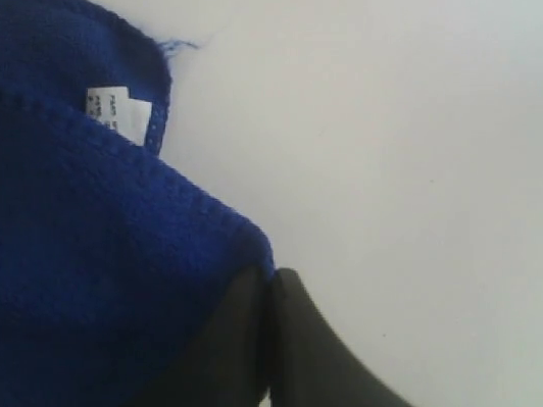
(1) Which would the camera see as farther away: pixel (23, 290) or pixel (263, 150)?
Solution: pixel (263, 150)
(2) the depth at pixel (273, 283)? Answer in centimeters. Digits only.
Solution: 10.7
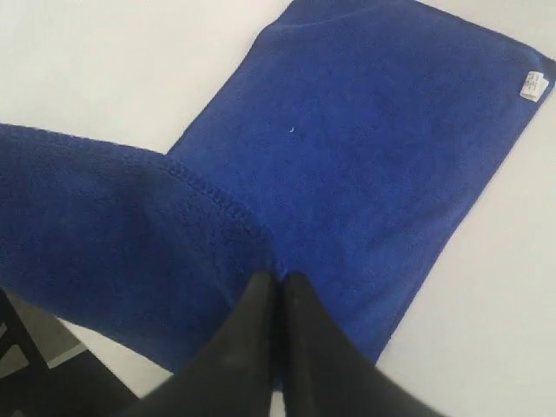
(3) Which would the camera see as farther away: pixel (237, 39) or the towel near (383, 139)?
Solution: pixel (237, 39)
(4) the depth at pixel (163, 142)? Answer in centimeters. Digits only.
Solution: 48.2
